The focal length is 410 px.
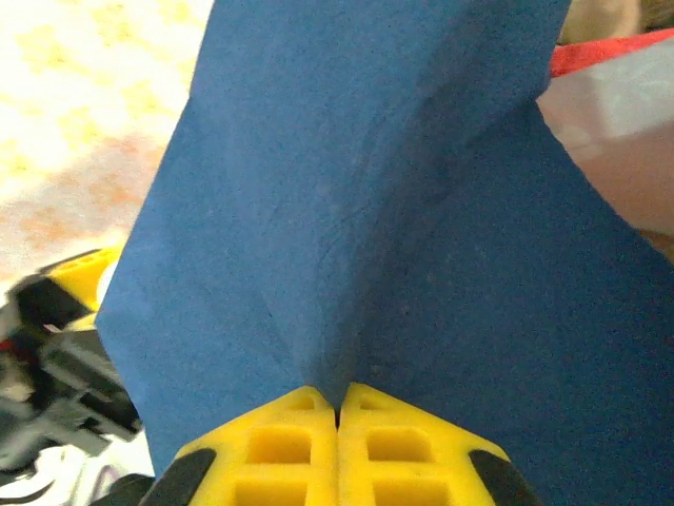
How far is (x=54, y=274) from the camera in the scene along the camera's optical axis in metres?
0.258

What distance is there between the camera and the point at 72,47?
515mm

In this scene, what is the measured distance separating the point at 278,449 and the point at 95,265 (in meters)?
0.250

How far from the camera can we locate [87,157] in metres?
0.565

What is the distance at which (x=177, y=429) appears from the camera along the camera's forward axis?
0.424 feet

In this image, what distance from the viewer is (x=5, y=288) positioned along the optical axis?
0.533m

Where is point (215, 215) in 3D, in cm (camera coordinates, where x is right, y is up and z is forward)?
(-3.5, 0.9, 11.4)

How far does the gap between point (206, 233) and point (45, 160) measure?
549 mm

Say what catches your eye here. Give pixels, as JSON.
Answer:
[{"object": "blue napkin", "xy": [359, 211]}]

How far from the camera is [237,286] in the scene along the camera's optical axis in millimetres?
112

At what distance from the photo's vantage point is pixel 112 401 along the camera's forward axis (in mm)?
205

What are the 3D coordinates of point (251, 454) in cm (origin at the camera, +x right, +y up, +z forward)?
(-1.5, -3.4, 6.7)

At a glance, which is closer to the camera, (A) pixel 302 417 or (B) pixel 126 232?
(A) pixel 302 417

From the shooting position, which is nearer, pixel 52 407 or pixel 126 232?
pixel 52 407

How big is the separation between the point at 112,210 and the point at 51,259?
0.104 metres

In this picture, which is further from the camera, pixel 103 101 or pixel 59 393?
pixel 103 101

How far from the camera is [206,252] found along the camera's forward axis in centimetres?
11.7

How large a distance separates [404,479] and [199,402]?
0.277 feet
